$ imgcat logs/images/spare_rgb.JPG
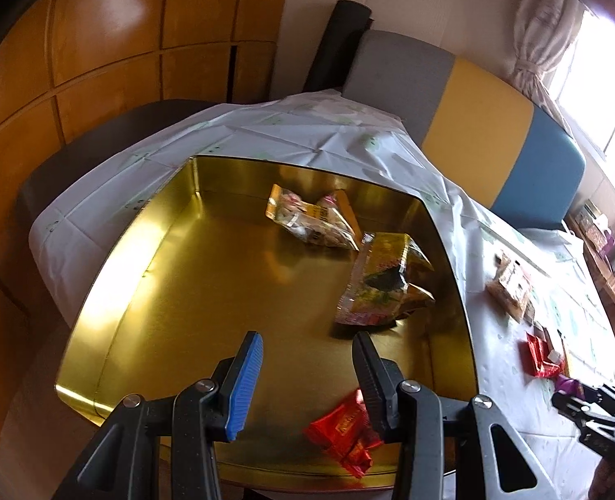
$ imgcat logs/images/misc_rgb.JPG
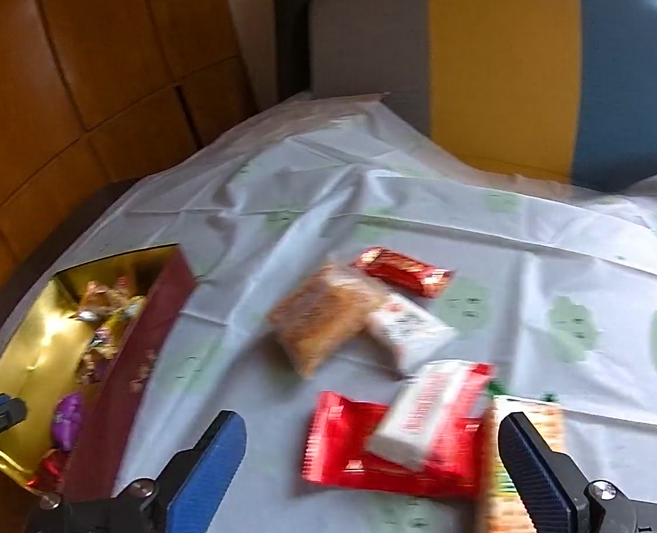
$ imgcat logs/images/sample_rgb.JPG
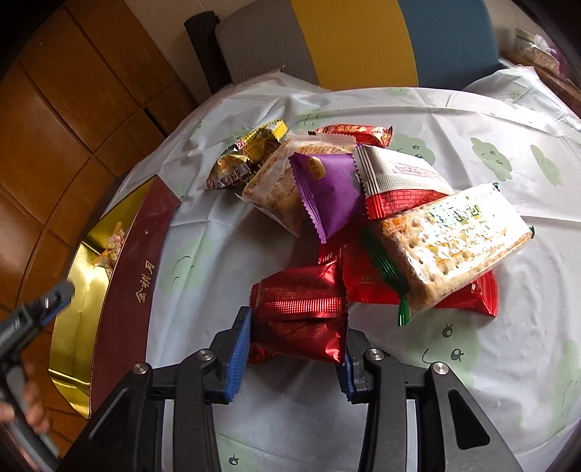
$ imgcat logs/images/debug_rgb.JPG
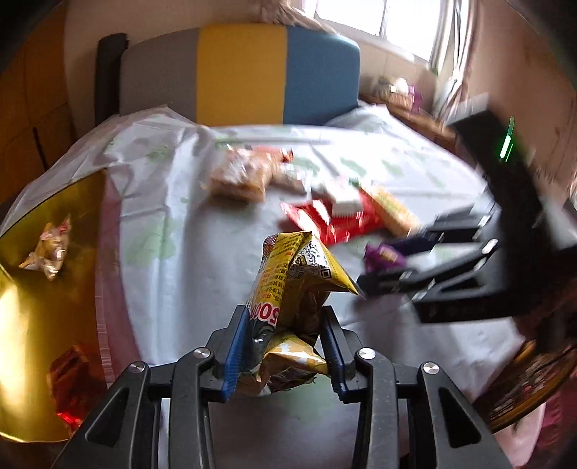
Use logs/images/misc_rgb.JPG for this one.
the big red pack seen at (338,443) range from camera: 19.7 cm
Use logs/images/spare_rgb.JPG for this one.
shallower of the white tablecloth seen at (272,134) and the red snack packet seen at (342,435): The red snack packet
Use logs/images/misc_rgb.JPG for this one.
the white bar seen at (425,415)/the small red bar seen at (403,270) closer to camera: The white bar
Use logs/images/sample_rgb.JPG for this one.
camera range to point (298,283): 10.2 cm
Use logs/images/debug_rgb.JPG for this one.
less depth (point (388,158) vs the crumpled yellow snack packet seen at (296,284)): The crumpled yellow snack packet seen at (296,284)
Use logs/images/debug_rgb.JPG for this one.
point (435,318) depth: 9.3 cm
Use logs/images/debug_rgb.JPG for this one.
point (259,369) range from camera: 9.4 cm
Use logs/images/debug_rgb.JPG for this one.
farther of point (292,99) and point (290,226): Point (292,99)
